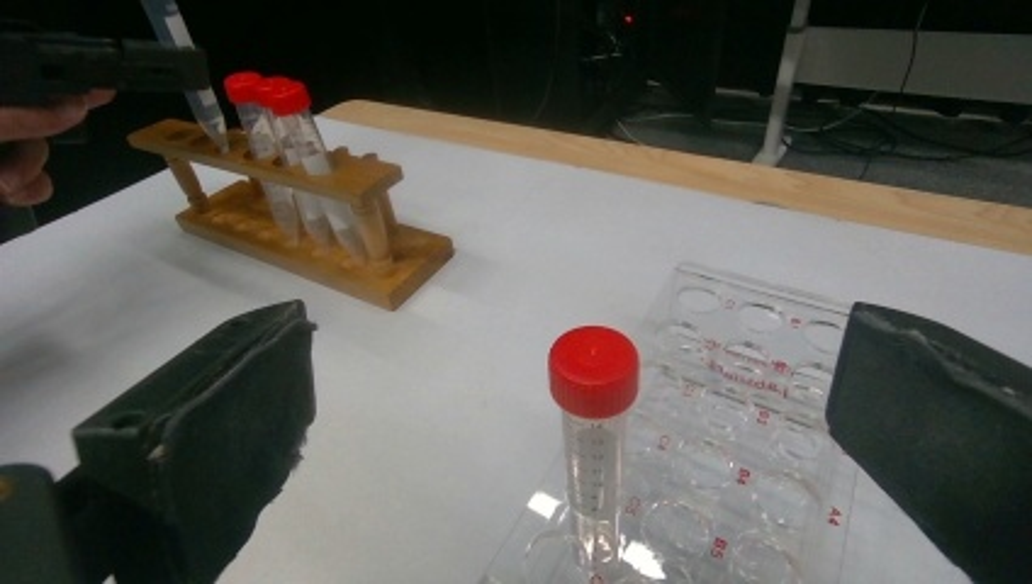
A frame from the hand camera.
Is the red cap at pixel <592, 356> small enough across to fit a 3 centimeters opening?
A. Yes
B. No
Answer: A. Yes
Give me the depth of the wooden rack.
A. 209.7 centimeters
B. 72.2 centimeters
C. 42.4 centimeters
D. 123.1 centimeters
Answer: C. 42.4 centimeters
